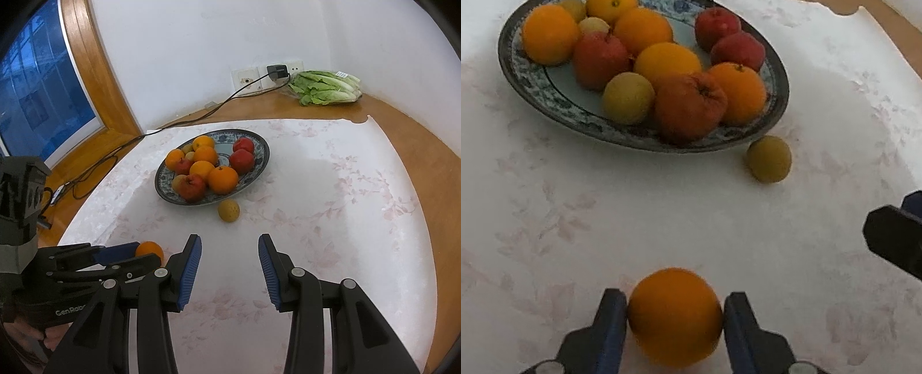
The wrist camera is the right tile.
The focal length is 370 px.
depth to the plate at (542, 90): 17.6 cm.
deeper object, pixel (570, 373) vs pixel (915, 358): Pixel (915, 358).
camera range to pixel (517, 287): 12.6 cm.
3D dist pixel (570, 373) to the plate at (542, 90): 14.7 cm.
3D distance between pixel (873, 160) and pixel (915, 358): 13.4 cm.
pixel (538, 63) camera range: 18.4 cm.
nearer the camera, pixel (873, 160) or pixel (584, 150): Pixel (584, 150).
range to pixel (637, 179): 17.1 cm.
